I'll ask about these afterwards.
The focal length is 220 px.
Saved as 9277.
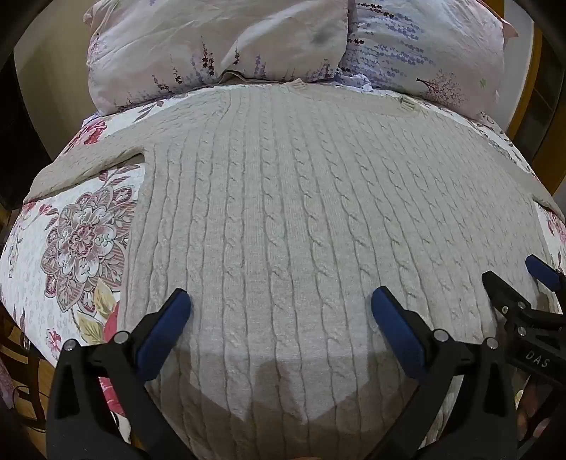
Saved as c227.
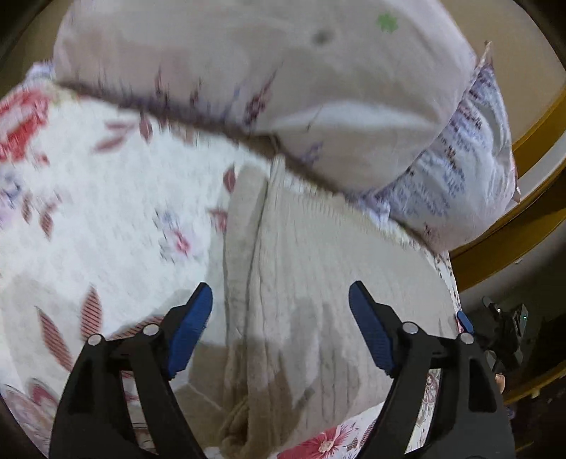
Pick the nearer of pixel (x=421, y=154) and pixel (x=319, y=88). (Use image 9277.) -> pixel (x=421, y=154)
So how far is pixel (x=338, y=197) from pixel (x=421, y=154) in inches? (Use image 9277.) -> 5.2 in
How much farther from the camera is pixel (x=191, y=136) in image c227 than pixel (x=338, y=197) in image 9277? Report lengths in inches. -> 1.4 in
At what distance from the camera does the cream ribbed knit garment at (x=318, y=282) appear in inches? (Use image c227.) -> 7.4 in
